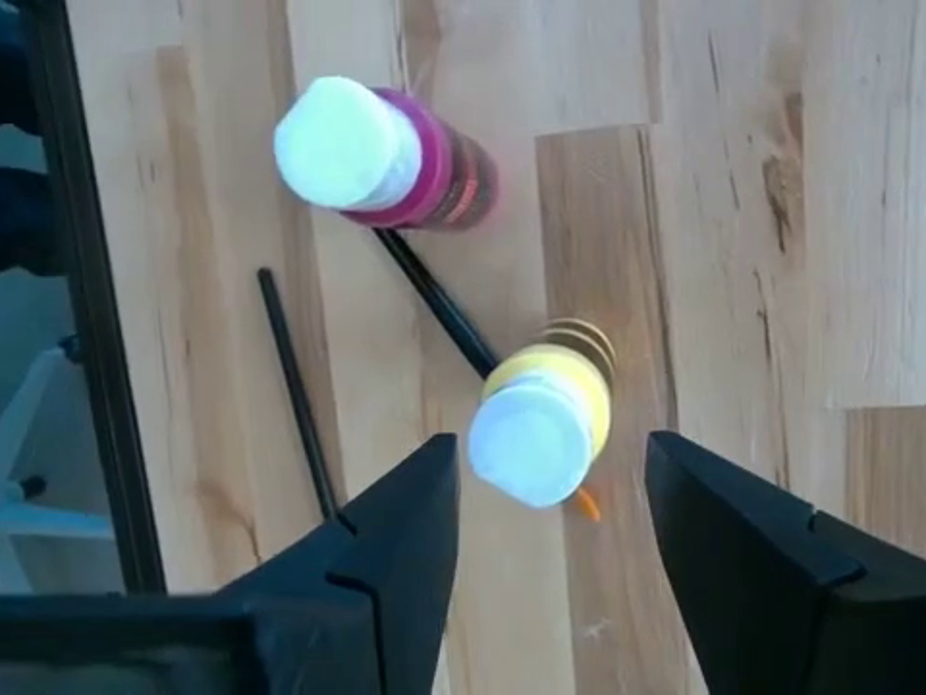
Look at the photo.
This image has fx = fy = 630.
Moving the magenta bottle at (381, 159) over to the white cap at (531, 419) requires a horizontal shift in the frame to the right.
In this shot, the vertical image direction of the white cap at (531, 419) with respect to the magenta bottle at (381, 159) is down.
